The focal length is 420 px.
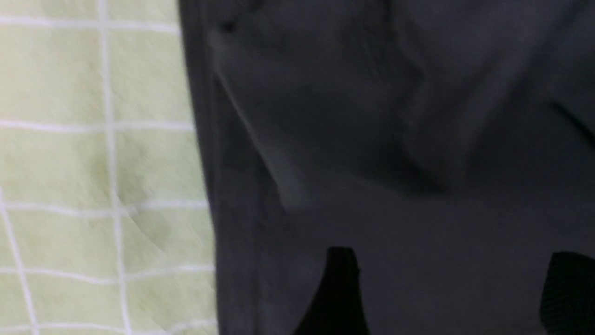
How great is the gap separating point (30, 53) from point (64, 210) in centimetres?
6.8

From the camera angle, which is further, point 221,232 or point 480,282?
point 480,282

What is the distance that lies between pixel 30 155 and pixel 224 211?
0.081 m

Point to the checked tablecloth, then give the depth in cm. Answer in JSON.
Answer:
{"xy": [93, 163], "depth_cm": 17.4}

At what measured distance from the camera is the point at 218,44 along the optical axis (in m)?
0.154

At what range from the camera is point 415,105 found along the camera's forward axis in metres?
0.179

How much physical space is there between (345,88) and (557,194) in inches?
5.24

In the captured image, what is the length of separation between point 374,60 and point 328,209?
0.238 feet

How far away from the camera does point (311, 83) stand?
0.554 feet

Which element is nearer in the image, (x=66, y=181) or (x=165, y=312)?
(x=66, y=181)

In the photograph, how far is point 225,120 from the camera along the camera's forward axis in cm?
17.2

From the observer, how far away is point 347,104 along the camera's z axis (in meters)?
0.176

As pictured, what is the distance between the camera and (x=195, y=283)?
21.7 centimetres

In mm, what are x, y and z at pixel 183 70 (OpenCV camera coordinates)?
(-44, -39, 161)

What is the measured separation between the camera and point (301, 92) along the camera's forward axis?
17.0 centimetres

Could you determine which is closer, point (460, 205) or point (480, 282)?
point (460, 205)

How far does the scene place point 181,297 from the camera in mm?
220

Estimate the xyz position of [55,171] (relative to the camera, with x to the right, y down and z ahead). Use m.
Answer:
(-0.100, -0.001, 0.173)
